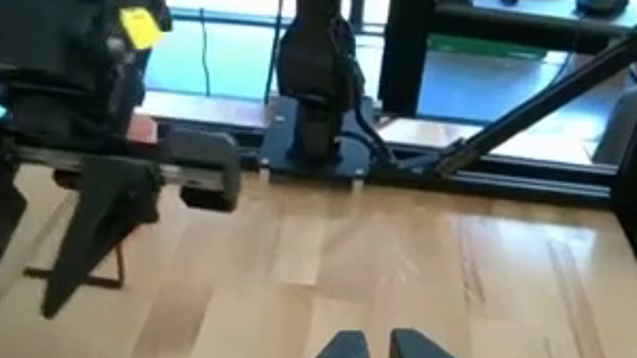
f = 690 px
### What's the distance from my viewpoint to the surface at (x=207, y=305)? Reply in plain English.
I'd say 0.616 m.

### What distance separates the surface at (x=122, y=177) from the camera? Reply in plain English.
It's roughly 0.333 m from the lens.

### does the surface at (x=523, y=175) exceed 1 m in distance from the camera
No

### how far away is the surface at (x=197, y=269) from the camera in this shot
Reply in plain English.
0.657 m or so.

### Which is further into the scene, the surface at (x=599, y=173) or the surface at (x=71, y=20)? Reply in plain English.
I'd go with the surface at (x=599, y=173).

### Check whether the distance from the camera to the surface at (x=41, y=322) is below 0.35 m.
No

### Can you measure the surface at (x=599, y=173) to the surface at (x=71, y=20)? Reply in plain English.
Just about 0.693 m.

